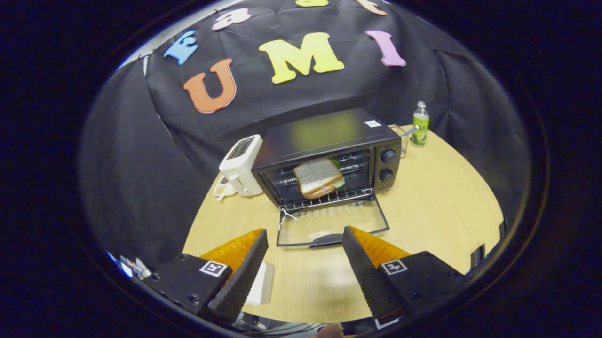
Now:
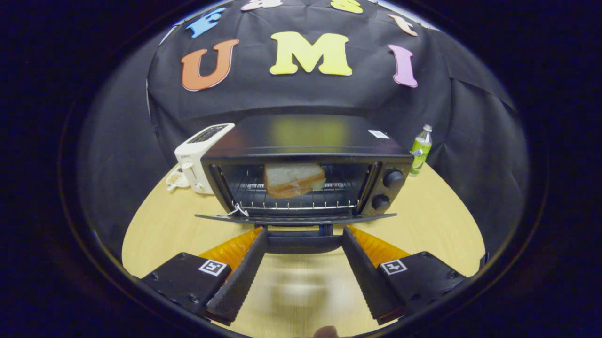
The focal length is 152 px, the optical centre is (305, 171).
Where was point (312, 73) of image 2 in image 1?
[309, 74]
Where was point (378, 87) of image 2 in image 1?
[371, 72]
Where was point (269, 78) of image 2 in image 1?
[274, 87]
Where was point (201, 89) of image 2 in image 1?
[216, 109]
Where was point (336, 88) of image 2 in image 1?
[335, 82]
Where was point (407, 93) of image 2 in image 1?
[399, 72]
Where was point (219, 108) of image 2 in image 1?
[239, 123]
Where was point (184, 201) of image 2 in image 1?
[234, 205]
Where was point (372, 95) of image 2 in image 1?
[369, 81]
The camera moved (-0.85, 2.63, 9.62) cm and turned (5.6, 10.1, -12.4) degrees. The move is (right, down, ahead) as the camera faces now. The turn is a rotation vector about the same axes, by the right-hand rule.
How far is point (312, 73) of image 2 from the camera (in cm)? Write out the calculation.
Same point in image 1: (309, 74)
Lens distortion: too large to triangulate
Estimated depth ≈ 49.9 cm
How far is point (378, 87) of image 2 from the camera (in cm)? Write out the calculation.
Same point in image 1: (371, 72)
Lens distortion: too large to triangulate
Estimated depth ≈ 52.7 cm
